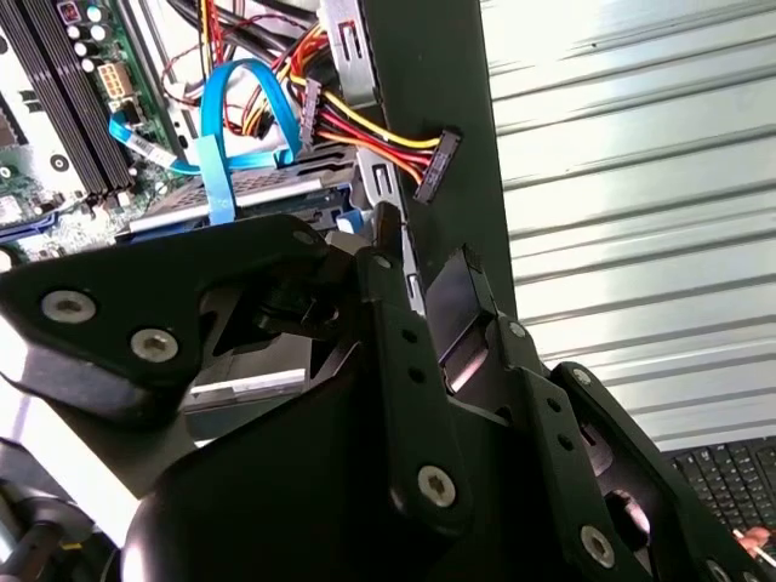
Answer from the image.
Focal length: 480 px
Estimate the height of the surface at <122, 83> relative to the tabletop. About 0.026 m
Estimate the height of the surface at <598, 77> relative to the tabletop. About 0.000 m
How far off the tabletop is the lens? About 0.342 m
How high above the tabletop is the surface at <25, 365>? About 0.291 m
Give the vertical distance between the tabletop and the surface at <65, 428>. About 0.294 m
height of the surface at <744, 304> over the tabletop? About 0.000 m
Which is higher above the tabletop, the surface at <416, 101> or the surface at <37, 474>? The surface at <37, 474>
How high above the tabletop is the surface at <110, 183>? About 0.020 m
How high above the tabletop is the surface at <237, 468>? About 0.297 m
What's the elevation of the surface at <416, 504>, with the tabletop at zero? About 0.301 m
